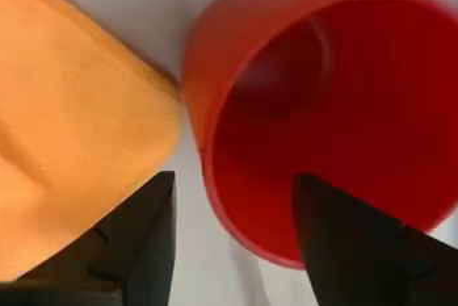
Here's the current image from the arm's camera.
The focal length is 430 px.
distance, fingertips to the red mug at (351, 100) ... 3.7 inches
